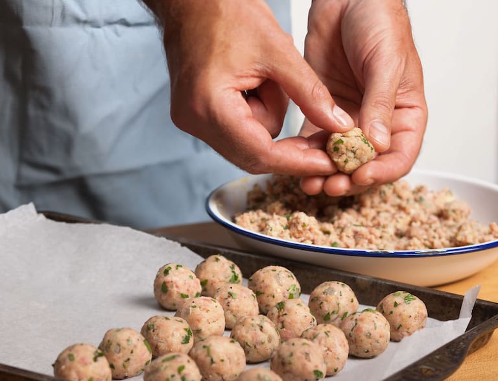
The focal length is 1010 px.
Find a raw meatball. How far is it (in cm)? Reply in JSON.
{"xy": [330, 345], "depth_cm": 63.1}
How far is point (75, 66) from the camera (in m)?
0.945
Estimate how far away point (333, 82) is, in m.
0.912
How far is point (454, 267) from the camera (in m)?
0.749
